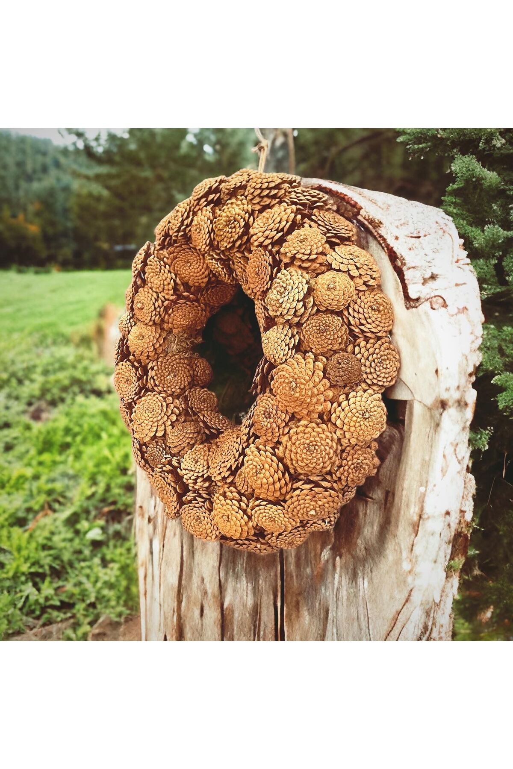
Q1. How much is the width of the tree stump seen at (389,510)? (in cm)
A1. roughly 33 cm

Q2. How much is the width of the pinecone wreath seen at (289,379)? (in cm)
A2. roughly 36 cm

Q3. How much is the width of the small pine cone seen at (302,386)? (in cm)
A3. roughly 6 cm

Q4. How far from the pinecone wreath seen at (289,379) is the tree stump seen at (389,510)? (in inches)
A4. My estimate is 7 in.

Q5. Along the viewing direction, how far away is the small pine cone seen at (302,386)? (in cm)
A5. The depth is 70 cm.

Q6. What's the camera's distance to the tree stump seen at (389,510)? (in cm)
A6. Maybe 75 cm.

